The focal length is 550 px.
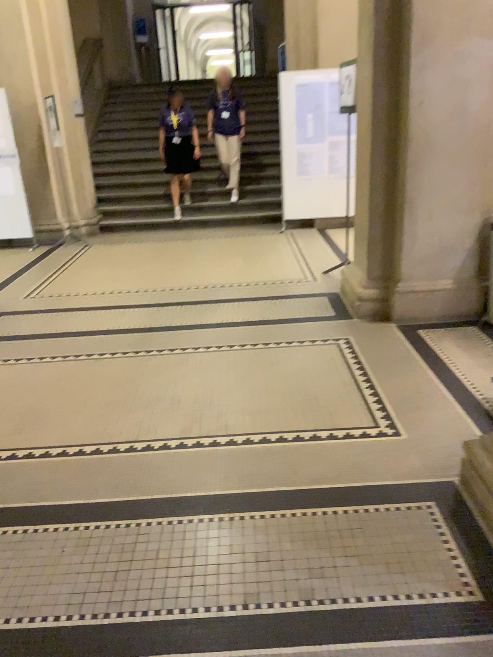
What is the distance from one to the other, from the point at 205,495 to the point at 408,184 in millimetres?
2500

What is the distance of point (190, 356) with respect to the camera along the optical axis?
3.63 metres

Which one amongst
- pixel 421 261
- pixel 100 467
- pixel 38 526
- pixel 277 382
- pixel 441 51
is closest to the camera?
pixel 38 526

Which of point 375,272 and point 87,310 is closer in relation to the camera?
point 375,272

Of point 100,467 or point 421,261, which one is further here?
point 421,261

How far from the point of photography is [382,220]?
12.9ft

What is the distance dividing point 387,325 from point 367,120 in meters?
1.44

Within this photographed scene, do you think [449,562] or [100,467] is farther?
[100,467]

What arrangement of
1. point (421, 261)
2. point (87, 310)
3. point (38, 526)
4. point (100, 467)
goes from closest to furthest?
1. point (38, 526)
2. point (100, 467)
3. point (421, 261)
4. point (87, 310)

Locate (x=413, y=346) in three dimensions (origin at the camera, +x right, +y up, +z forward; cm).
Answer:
(110, -16, 357)

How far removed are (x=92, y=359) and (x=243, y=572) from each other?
7.10 ft

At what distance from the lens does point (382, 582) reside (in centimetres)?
178

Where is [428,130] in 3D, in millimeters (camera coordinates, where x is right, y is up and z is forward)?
(1188, 1234, 3547)

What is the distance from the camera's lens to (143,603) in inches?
69.0

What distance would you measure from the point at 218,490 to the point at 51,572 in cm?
70

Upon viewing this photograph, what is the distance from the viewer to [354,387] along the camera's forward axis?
10.1 feet

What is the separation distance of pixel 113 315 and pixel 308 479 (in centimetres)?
265

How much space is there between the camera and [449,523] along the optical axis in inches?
79.1

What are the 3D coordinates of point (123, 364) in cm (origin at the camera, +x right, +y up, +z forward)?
(-79, -28, 356)

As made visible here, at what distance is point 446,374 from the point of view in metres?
3.16

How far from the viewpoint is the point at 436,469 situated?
233 cm

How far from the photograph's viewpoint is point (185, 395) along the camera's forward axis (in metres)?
3.10

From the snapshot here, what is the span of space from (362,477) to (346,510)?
8.9 inches
